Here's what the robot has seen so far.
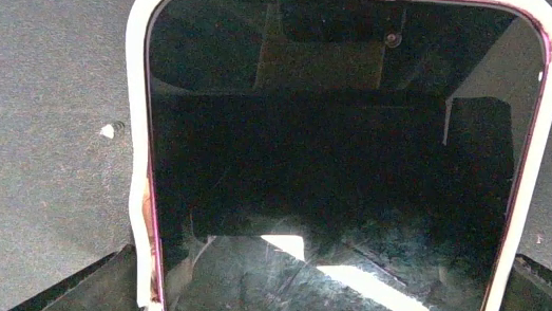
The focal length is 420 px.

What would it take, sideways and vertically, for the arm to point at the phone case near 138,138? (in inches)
left by 1.3 in, then up by 1.4 in
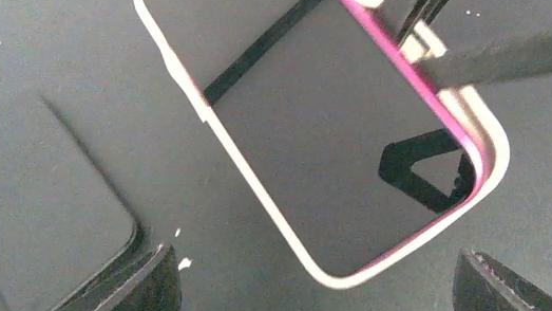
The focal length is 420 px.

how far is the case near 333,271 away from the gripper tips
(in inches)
1.7 in
